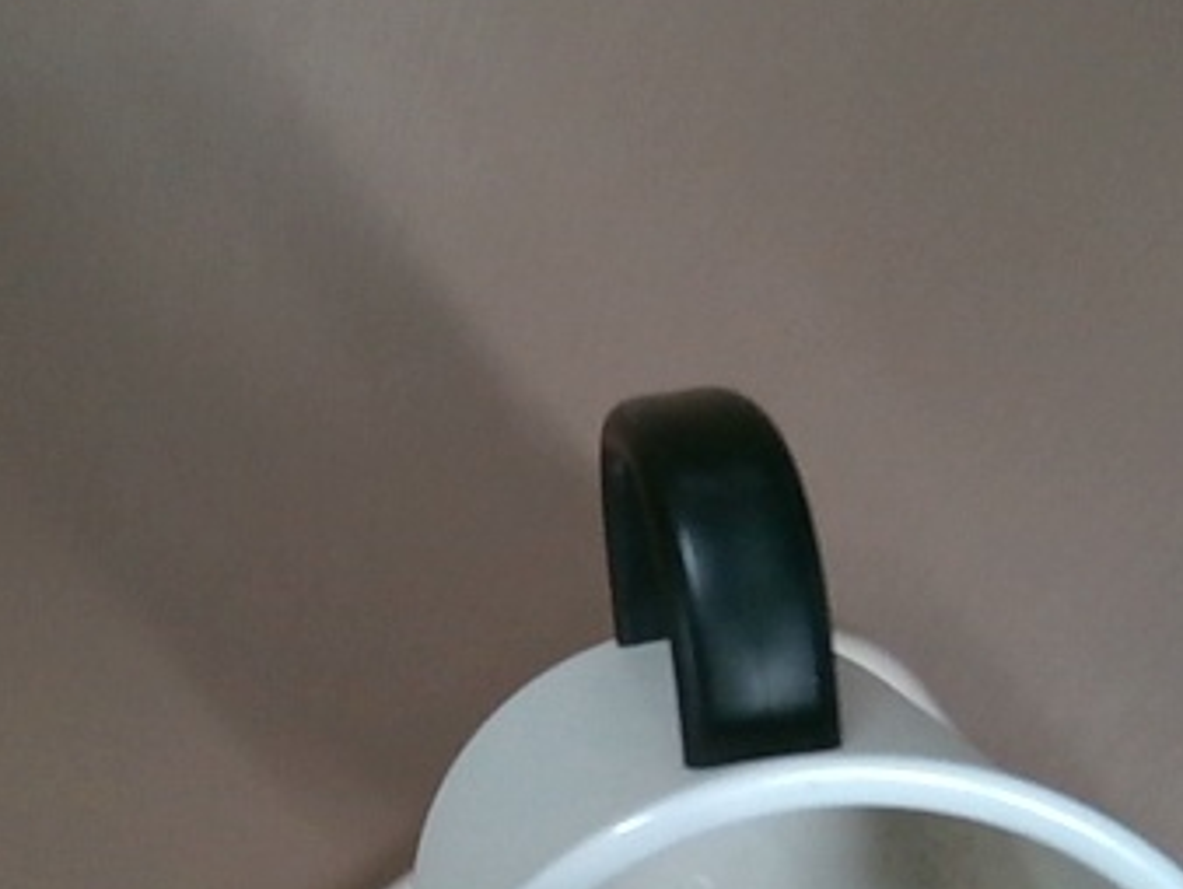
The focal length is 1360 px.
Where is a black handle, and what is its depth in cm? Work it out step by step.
Location: (719, 565)
Edges: (688, 394), (741, 764)
Size in the image = √((741 - 688)² + (764 - 394)²) = 374 px
True size ≈ 3.7 cm
Depth = focal length · true size / size in the image = 1360 · 3.7 / 374 = 13.5 cm
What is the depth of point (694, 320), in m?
0.296
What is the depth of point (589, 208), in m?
0.296
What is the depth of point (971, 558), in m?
0.296
